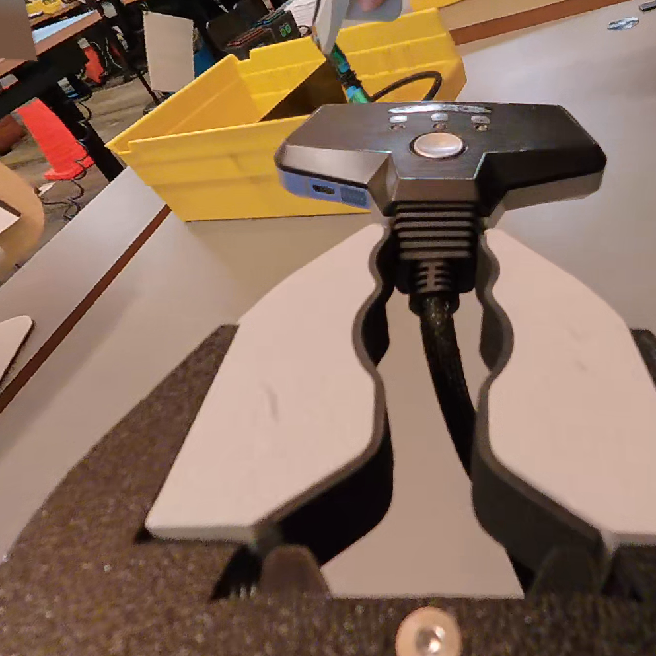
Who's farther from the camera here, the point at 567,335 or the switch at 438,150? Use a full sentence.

From the camera's viewpoint, the farther of the point at 567,335 and the switch at 438,150 is the switch at 438,150.

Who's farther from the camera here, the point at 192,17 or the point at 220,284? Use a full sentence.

From the camera's viewpoint, the farther of the point at 192,17 and the point at 220,284 is the point at 192,17.

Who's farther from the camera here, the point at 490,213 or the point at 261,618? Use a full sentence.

From the camera's viewpoint, the farther of the point at 490,213 and the point at 261,618 is the point at 490,213.

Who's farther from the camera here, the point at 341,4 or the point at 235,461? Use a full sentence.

From the camera's viewpoint, the farther of the point at 341,4 and the point at 235,461 is the point at 341,4.

